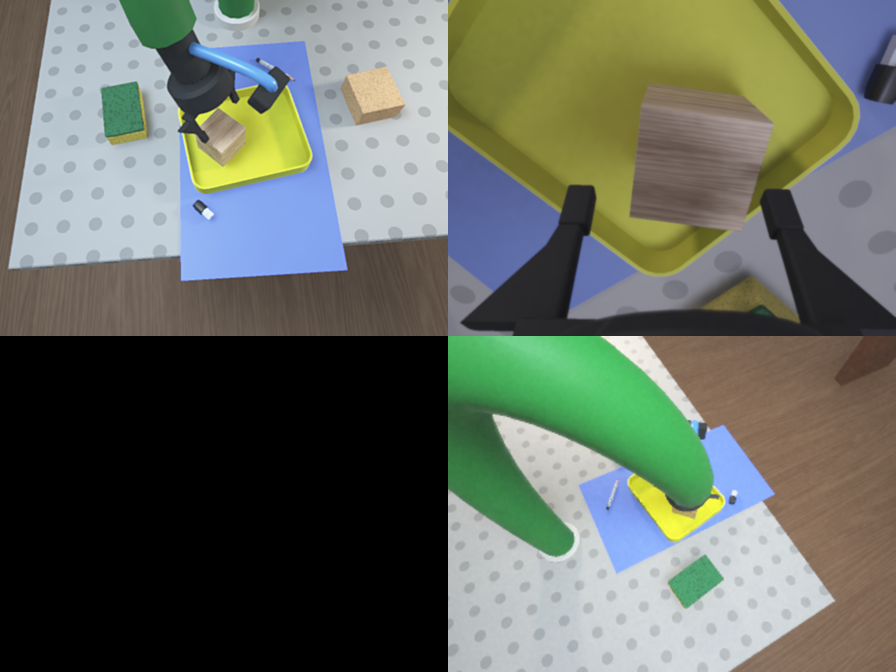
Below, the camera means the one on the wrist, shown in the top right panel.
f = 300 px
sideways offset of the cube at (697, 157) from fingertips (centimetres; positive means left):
-0.9
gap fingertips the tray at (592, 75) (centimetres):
9.4
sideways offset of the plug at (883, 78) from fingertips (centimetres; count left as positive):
-11.2
